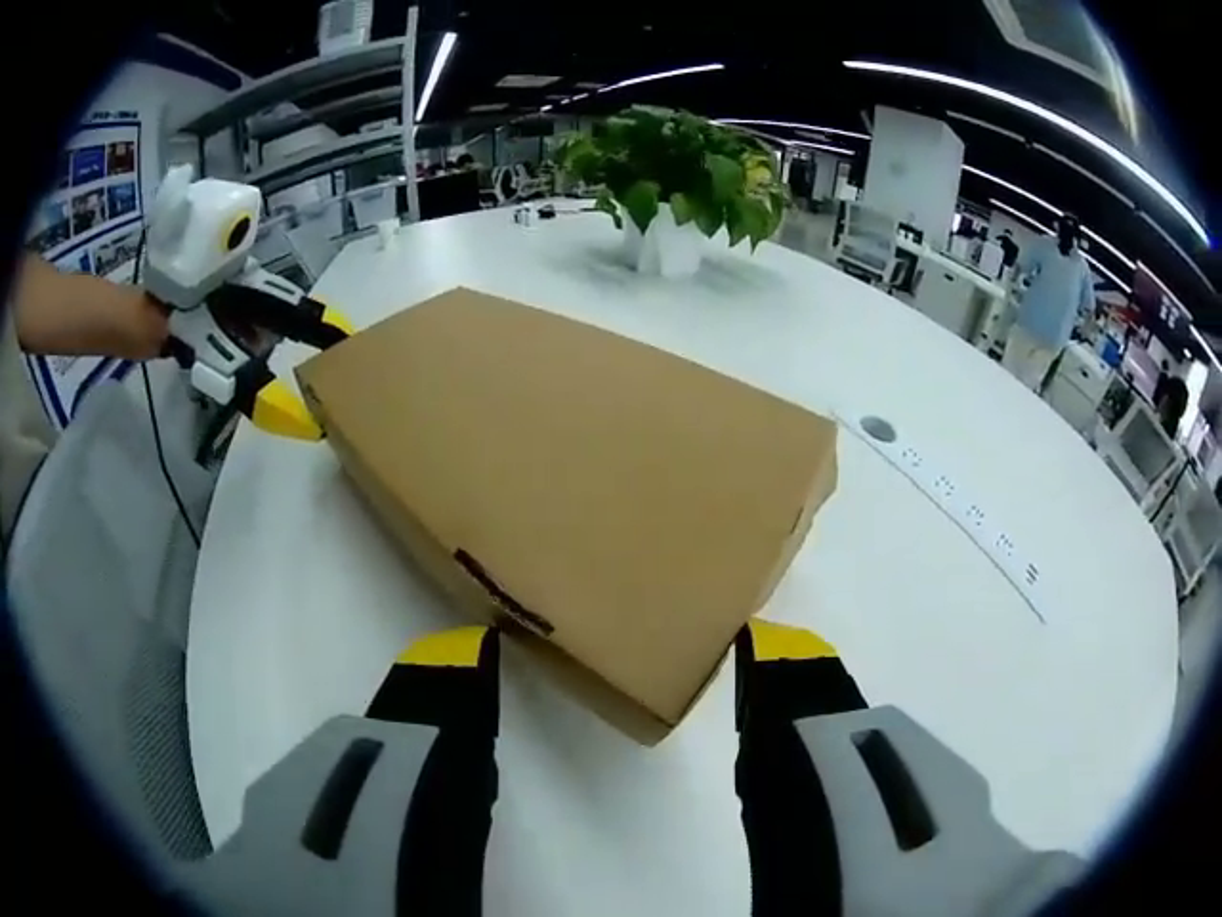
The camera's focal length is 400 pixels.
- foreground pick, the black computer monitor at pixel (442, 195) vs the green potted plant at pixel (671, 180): the green potted plant
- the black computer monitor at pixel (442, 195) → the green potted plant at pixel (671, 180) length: 2.38 meters
